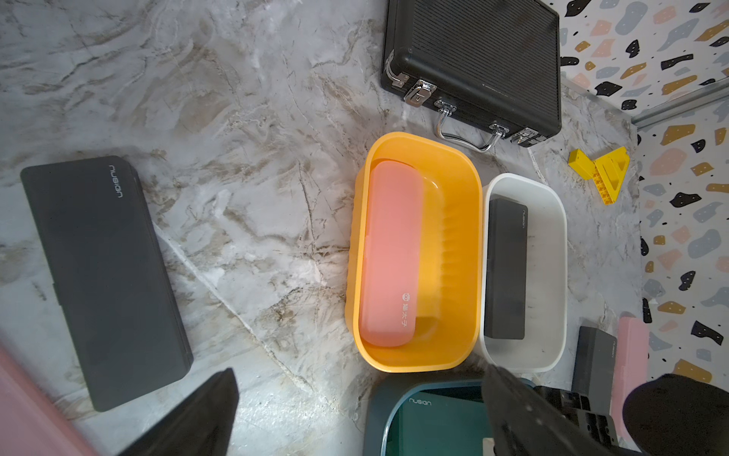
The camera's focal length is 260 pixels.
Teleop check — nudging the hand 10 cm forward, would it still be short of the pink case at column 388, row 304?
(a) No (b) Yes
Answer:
(b) Yes
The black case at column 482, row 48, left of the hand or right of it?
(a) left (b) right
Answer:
(b) right
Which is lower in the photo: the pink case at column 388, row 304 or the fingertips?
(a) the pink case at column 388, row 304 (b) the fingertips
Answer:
(b) the fingertips
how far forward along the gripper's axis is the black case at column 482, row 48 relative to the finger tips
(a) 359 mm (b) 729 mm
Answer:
(a) 359 mm
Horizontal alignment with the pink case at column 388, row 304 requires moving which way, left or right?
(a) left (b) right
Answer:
(b) right
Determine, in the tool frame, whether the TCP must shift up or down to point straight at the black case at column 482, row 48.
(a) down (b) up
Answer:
(b) up
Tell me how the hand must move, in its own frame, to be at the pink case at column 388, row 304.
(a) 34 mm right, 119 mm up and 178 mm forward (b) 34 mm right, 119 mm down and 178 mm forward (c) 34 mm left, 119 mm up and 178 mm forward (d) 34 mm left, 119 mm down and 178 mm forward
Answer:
(b) 34 mm right, 119 mm down and 178 mm forward
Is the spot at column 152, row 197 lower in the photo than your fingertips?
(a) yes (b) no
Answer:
(b) no
